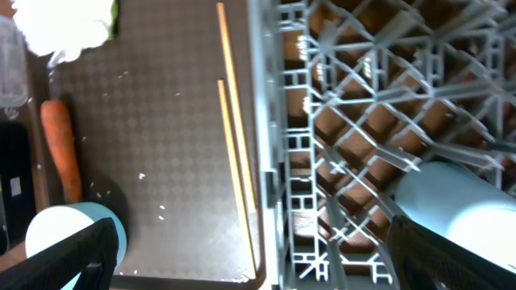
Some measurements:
**In gripper-forward terms, how far away is the light-blue cup seen at x=61, y=220 from the tips?
1) 26.9 centimetres
2) 17.2 centimetres
3) 42.0 centimetres
4) 65.7 centimetres**
2)

**Checking alignment with the carrot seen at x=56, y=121: does the arm go left or right?
1) right
2) left**
2)

**Could you tell me how far to the left or right the light-blue cup seen at x=61, y=220 is from the fingers?
1) right 23.5 centimetres
2) left 23.5 centimetres**
2)

**Give the along-axis distance from the fingertip plane to the carrot.
1) 23.2 centimetres
2) 11.7 centimetres**
1)

